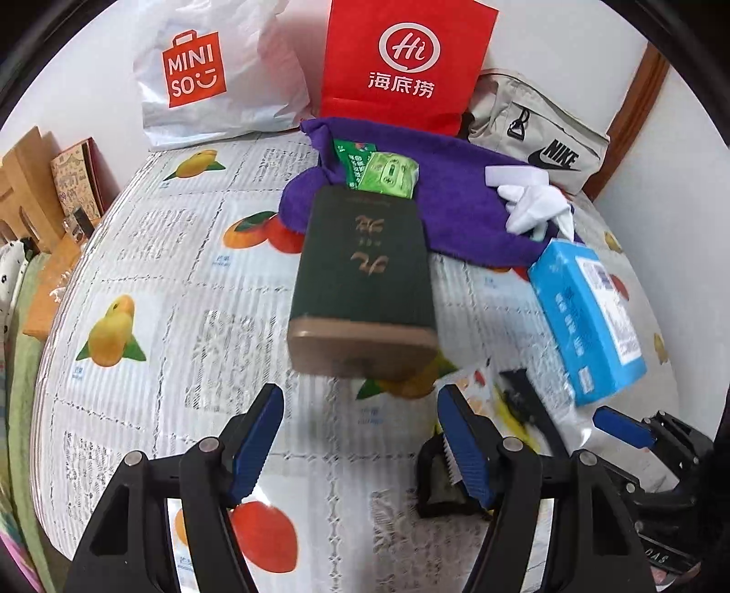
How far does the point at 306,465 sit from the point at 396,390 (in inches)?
3.07

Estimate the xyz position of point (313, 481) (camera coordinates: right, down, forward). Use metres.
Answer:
(-0.029, 0.100, 0.147)

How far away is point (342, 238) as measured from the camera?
16.2 cm

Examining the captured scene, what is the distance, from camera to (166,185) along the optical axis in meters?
0.26

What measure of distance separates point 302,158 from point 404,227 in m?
0.21

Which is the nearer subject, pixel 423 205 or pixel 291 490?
pixel 291 490

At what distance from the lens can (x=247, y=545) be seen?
11.8cm

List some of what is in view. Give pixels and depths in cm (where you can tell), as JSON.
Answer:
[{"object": "white cloth", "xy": [534, 205], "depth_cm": 23.8}, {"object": "dark green box", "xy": [365, 273], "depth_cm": 15.2}, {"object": "purple towel", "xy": [456, 200], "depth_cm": 30.0}, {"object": "blue tissue pack", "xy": [586, 319], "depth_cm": 19.1}, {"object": "white Miniso bag", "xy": [214, 77]}, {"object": "beige Nike bag", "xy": [539, 132], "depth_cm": 33.2}]

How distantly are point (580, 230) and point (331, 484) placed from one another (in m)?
0.52

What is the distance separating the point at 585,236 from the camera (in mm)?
357

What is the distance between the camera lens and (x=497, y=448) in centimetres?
7.1

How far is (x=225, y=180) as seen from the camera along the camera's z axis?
0.27m

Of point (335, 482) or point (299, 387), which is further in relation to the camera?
point (299, 387)

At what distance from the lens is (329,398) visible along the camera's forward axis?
17.6 centimetres

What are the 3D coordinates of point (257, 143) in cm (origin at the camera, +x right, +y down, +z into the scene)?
(-14.1, -23.7, 31.2)

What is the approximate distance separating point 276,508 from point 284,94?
0.44 metres

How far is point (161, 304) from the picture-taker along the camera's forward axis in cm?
18.4

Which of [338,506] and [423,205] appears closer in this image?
[338,506]
